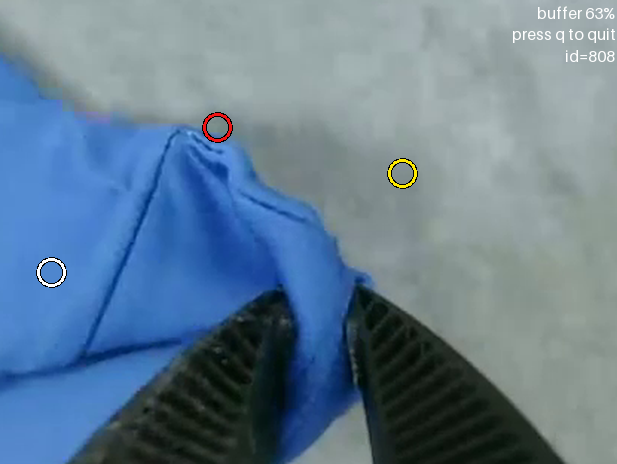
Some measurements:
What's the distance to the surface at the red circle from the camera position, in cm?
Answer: ~14.4cm
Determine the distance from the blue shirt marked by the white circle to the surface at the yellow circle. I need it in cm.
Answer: ~7.6cm
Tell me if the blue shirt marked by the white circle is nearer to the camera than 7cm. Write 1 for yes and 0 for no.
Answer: 0
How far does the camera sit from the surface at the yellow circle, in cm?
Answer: ~15.1cm
